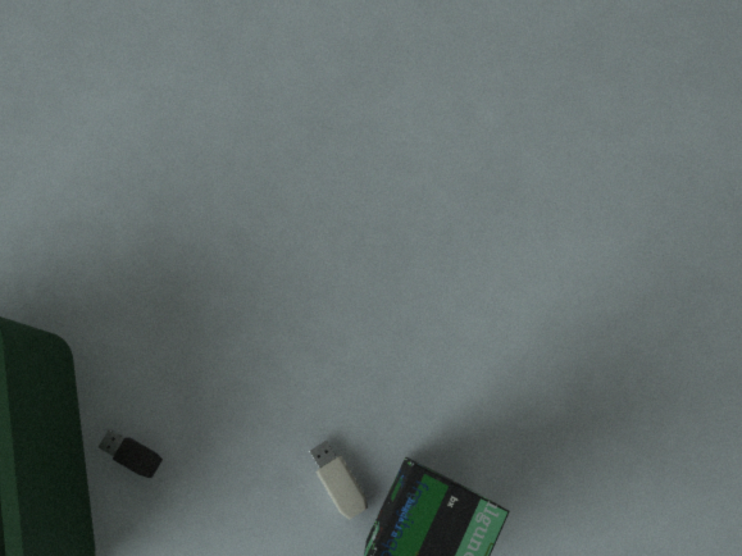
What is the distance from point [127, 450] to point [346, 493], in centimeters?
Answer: 13 cm.
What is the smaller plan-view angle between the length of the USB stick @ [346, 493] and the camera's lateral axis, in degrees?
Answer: 58 degrees.
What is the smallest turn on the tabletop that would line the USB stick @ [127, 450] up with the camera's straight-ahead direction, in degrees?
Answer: 57 degrees.
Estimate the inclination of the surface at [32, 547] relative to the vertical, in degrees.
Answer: 0 degrees.
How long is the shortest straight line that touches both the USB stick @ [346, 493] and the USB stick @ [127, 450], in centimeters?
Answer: 9 cm.
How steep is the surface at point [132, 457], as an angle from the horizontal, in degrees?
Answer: 0 degrees.
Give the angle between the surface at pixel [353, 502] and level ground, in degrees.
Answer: 4 degrees.
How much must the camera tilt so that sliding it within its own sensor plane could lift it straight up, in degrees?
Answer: 77 degrees.
